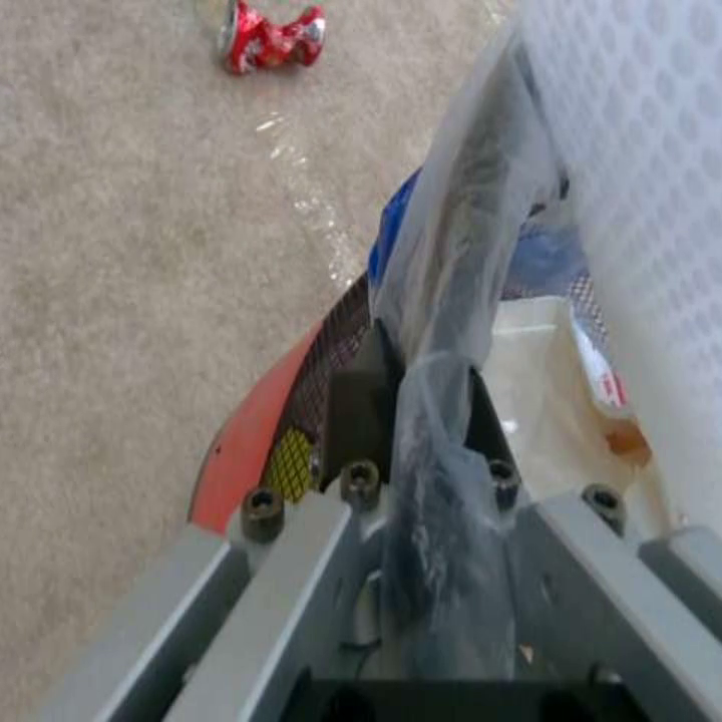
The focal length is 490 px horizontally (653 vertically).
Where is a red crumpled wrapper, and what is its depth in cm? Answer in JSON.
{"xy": [274, 34], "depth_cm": 56.6}
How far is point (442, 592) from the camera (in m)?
0.09
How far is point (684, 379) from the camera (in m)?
0.12
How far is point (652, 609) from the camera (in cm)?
6.6
